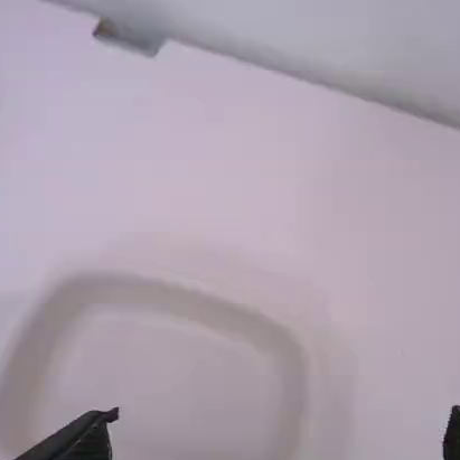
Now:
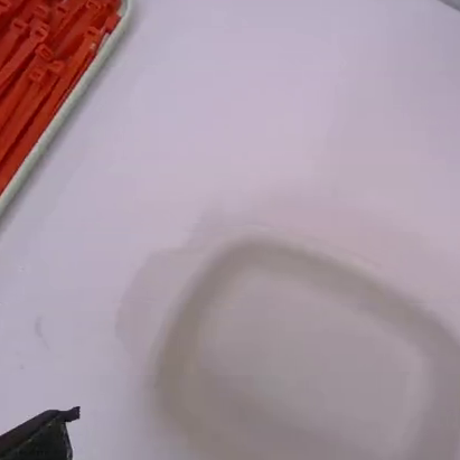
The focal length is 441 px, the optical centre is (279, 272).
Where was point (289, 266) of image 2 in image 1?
[133, 300]
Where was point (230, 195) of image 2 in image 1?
[78, 247]
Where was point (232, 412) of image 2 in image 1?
hidden
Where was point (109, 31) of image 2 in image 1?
out of view
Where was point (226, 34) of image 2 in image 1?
[71, 116]
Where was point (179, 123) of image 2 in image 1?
[29, 193]
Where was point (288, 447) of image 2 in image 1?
out of view
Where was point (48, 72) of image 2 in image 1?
out of view
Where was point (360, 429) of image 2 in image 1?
[219, 440]
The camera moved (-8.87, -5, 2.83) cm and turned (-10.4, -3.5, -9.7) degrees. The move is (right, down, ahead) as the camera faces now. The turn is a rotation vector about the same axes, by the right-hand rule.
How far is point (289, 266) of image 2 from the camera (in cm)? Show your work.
In image 1: (133, 300)
Lens distortion: small
Without the rotation = (133, 300) rotated by (10.4, 3.5, 9.7) degrees = (165, 198)
Shift in x = 165 - 289 = -124 px
Pixels from centre = 165 - 279 = -114 px
Depth = (focal length * move right - pixels from centre * move ahead) / shift = (441 * (-8.87) - (-114) * 2.83) / (-124) = (-3911.67 - (-322.62)) / (-124) = -3589.05 / (-124) = 28.9 cm
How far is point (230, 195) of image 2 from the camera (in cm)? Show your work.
In image 1: (78, 247)
Lens distortion: small
Without the rotation = (78, 247) rotated by (10.4, 3.5, 9.7) degrees = (117, 135)
Shift in x = 117 - 230 = -113 px
Pixels from centre = 117 - 279 = -162 px
Depth = (focal length * move right - pixels from centre * move ahead) / shift = (441 * (-8.87) - (-162) * 2.83) / (-113) = (-3911.67 - (-458.46)) / (-113) = -3453.21 / (-113) = 30.6 cm
